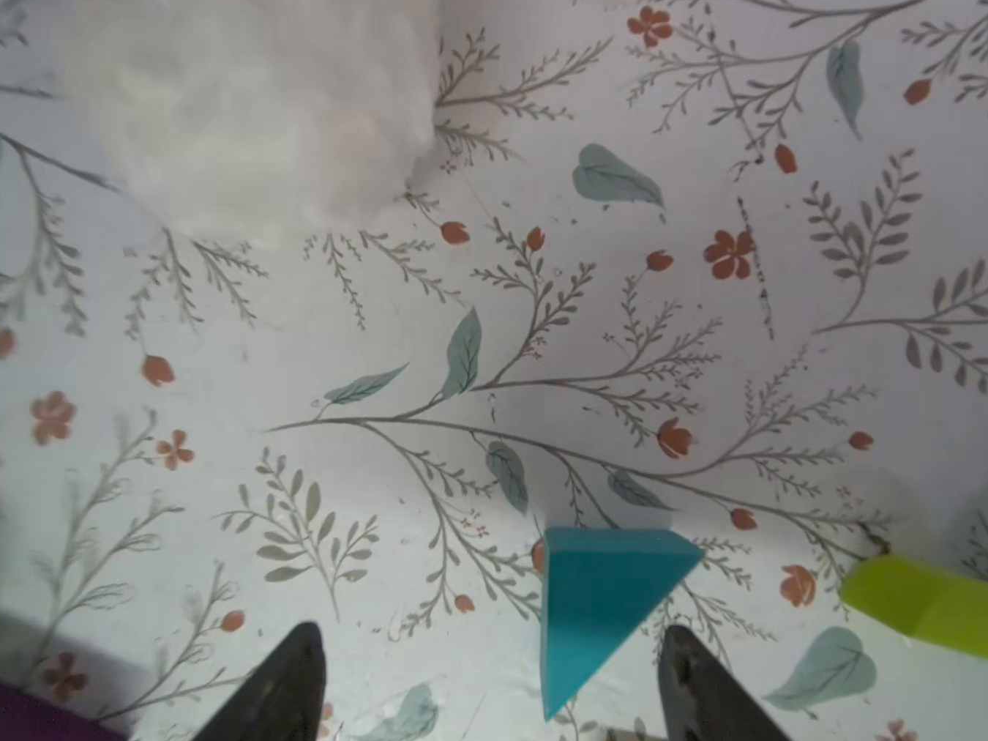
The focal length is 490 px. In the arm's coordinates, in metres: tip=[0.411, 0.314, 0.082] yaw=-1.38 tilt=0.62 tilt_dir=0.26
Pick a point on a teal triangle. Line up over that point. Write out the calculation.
Teal triangle: at (601, 593)
Spot straight below the gripper: (503, 579)
Offset right in the picture: about 0.026 m
Offset up in the picture: about 0.003 m
Picture right, in the arm's axes = (cos(yaw), sin(yaw)) = (cos(-1.38), sin(-1.38)) = (0.190, -0.982)
Picture up, in the arm's axes = (-sin(yaw), cos(yaw)) = (0.982, 0.190)
Move = offset right * picture right + offset up * picture up = 0.026 * (0.190, -0.982) + 0.003 * (0.982, 0.190) = (0.008, -0.025) m
Target = tip + move = (0.411, 0.314) + (0.008, -0.025) = (0.419, 0.289) m
Distance to move = sqrt(0.008^2 + (-0.025)^2) = 0.026 m
Already lined up (within 0.02 m)? 0.026 >= 0.02, so no
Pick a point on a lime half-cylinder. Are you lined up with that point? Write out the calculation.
Lime half-cylinder: at (942, 614)
Spot straight below the gripper: (503, 579)
Offset right in the picture: about 0.111 m
Offset up in the picture: about 0.001 m
Picture right, in the arm's axes = (cos(yaw), sin(yaw)) = (cos(-1.38), sin(-1.38)) = (0.190, -0.982)
Picture up, in the arm's axes = (-sin(yaw), cos(yaw)) = (0.982, 0.190)
Move = offset right * picture right + offset up * picture up = 0.111 * (0.190, -0.982) + 0.001 * (0.982, 0.190) = (0.022, -0.109) m
Target = tip + move = (0.411, 0.314) + (0.022, -0.109) = (0.433, 0.205) m
Distance to move = sqrt(0.022^2 + (-0.109)^2) = 0.111 m
Lined up (within 0.02 m)? 0.111 >= 0.02, so no
